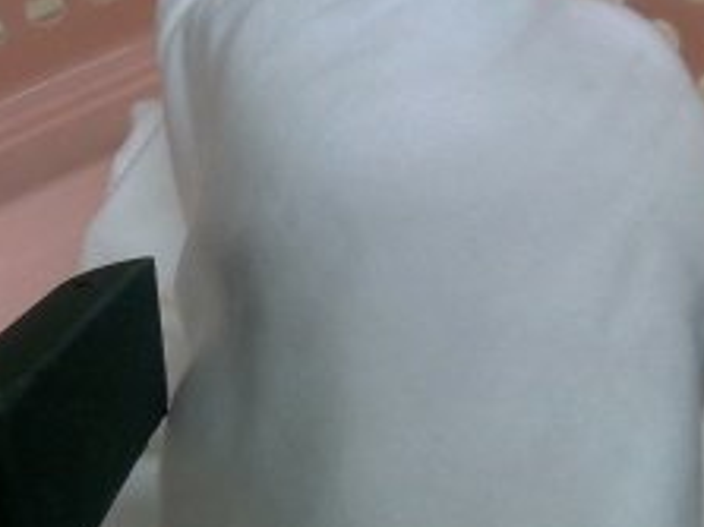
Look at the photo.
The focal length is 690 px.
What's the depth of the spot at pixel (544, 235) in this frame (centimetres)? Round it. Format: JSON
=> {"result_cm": 8}
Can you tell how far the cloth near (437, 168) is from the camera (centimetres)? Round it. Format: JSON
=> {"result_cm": 8}
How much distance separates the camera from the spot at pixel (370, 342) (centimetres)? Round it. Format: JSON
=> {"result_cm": 7}
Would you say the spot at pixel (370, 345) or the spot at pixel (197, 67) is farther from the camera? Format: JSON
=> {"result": "spot at pixel (197, 67)"}
